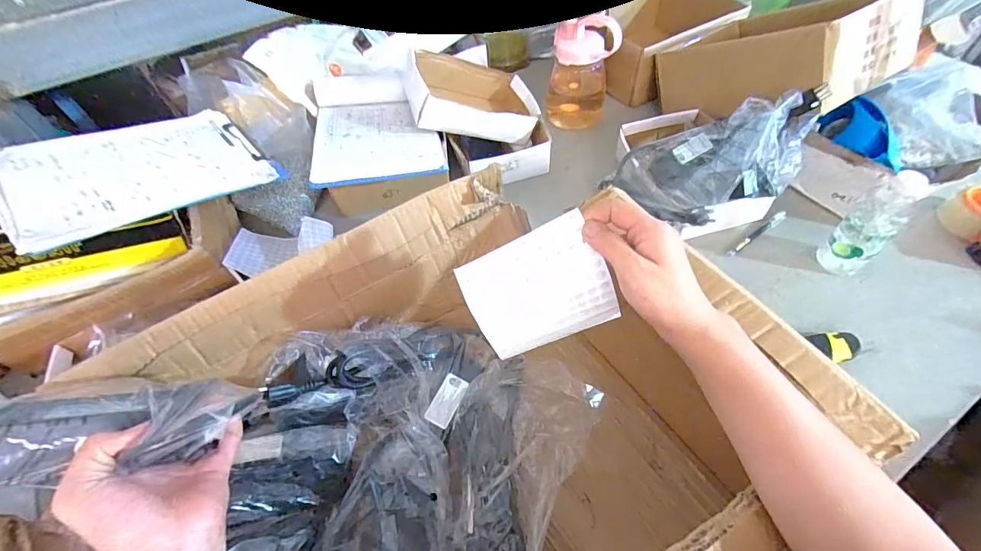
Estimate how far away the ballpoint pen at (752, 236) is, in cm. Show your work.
Edge pixels: (726, 254), (785, 212)
Real size across the view ≈ 11.8 cm
Size in pixels = √((785 − 726)² + (254 − 212)²) = 72 px
Focal length ≈ 430 px
Distance from the camera = focal length × real size / size in pixels = 430 × 11.8 / 72 = 70.5 cm
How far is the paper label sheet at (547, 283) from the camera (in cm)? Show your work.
Edge pixels: (475, 322), (603, 258)
Real size across the view ≈ 13.3 cm
Size in pixels = √((603 − 475)² + (322 − 258)²) = 143 px
Distance from the camera = focal length × real size / size in pixels = 430 × 13.3 / 143 = 40.0 cm
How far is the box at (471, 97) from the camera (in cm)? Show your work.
Edge pixels: (403, 86), (540, 111)
Real size across the view ≈ 27.1 cm
Size in pixels = √((540 − 403)² + (111 − 86)²) = 139 px
Distance from the camera = focal length × real size / size in pixels = 430 × 27.1 / 139 = 83.8 cm
